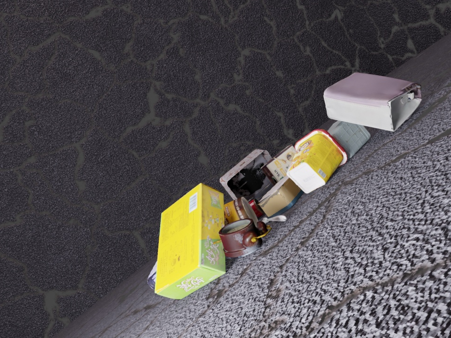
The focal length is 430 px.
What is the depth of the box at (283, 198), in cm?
111.6
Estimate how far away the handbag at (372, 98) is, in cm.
106.4
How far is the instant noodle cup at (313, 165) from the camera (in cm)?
105.6
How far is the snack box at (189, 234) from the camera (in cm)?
95.2
